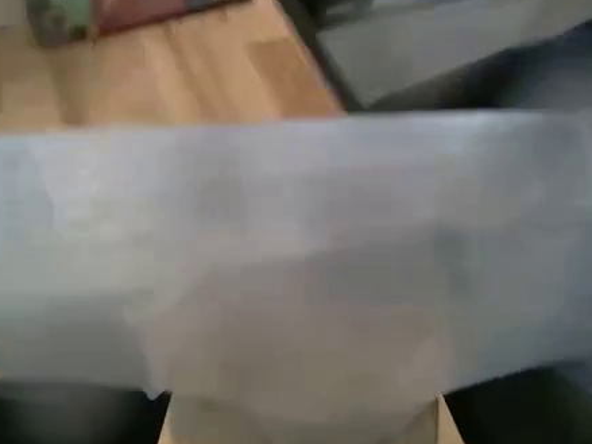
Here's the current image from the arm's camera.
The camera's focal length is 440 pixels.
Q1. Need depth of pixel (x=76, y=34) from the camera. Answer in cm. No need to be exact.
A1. Approximately 40 cm.

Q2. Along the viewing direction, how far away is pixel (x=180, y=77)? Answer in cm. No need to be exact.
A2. Approximately 38 cm.

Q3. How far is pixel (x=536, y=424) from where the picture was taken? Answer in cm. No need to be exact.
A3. Approximately 7 cm.

